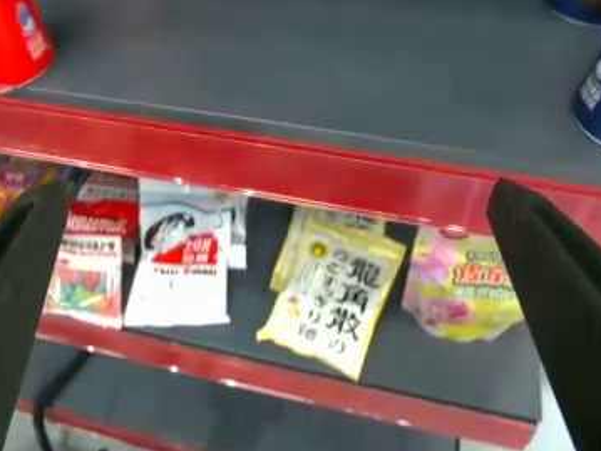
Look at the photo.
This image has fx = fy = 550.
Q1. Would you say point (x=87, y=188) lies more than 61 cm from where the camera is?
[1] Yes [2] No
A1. [1] Yes

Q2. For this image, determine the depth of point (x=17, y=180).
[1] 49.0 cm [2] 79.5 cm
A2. [2] 79.5 cm

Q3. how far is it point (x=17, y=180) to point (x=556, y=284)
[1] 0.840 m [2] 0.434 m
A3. [1] 0.840 m

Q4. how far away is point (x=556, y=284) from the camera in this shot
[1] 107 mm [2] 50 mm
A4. [1] 107 mm

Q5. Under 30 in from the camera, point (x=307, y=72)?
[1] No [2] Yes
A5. [2] Yes

